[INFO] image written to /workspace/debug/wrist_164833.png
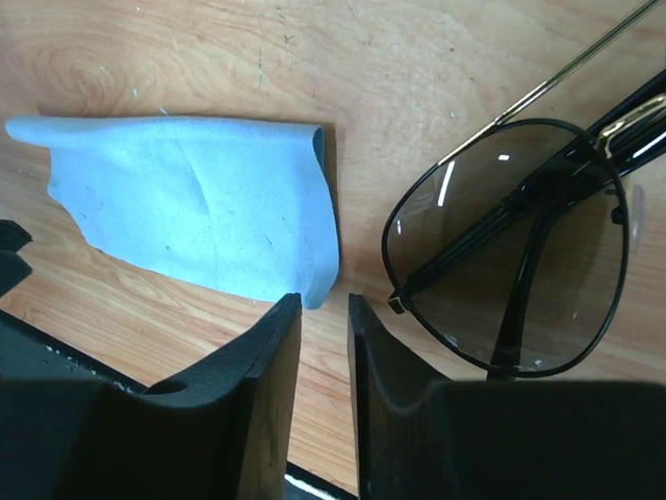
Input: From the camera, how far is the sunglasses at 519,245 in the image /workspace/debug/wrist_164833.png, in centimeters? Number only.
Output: 11.5
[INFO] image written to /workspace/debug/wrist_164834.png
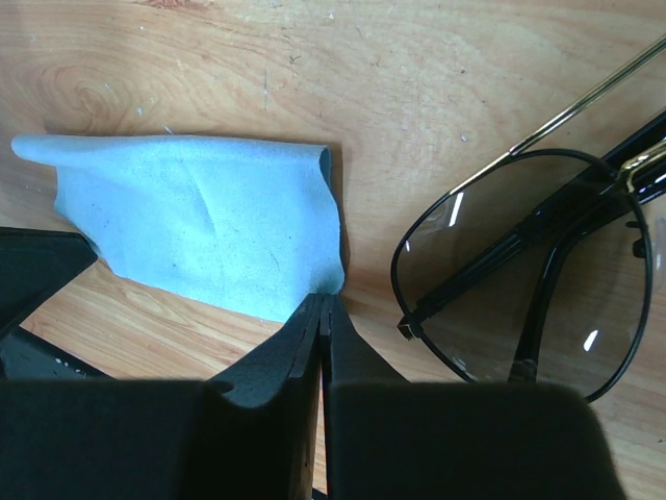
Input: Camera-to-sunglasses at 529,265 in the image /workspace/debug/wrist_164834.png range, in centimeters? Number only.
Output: 11.1
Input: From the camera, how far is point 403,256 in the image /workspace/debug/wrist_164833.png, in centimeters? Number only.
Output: 13.5
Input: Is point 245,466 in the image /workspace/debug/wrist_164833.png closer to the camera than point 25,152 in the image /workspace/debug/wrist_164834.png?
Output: Yes
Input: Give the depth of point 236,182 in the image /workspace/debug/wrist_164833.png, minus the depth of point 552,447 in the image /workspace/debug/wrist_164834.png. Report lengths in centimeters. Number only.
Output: 12.0
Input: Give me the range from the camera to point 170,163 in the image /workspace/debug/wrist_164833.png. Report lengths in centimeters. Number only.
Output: 15.7
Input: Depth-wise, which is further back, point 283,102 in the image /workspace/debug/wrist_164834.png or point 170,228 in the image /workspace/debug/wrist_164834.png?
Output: point 170,228 in the image /workspace/debug/wrist_164834.png
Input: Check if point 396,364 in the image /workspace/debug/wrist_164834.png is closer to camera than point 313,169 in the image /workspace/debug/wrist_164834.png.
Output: No
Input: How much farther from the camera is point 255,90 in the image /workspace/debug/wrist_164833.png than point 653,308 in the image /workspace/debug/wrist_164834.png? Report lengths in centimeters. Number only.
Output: 3.4
